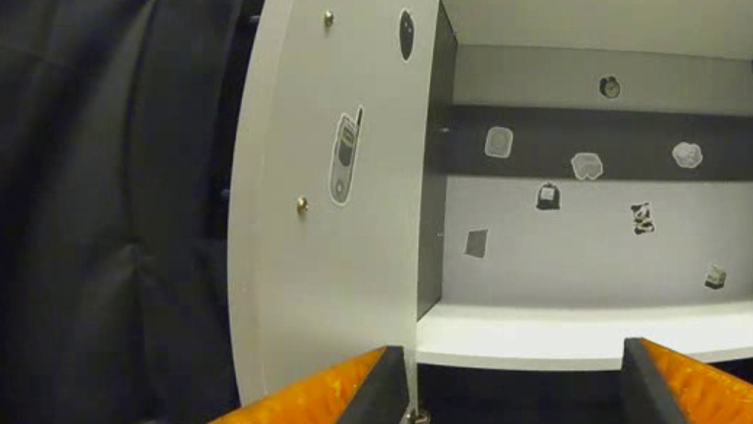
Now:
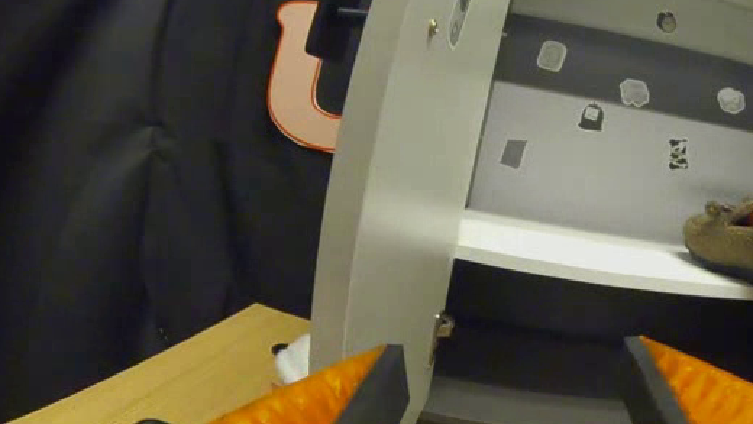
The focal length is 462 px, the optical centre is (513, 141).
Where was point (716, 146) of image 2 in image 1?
[679, 204]
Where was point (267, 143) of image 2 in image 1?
hidden
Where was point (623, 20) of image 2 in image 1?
[564, 94]
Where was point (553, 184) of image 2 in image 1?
[521, 268]
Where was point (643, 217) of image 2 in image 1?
[617, 287]
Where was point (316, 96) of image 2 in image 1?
hidden
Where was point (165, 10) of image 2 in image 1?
[126, 126]
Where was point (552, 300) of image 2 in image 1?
[543, 377]
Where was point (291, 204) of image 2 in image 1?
hidden
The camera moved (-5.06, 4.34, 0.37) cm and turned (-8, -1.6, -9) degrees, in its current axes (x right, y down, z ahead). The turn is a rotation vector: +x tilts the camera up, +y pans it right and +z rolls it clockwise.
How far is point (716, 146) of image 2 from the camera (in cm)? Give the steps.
Match in image 1: (679, 204)
Lens distortion: too large to triangulate
Estimated depth ≈ 63.8 cm
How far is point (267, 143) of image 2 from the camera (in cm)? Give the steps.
Match in image 1: hidden, so can't triangulate
Estimated depth ≈ 84.1 cm
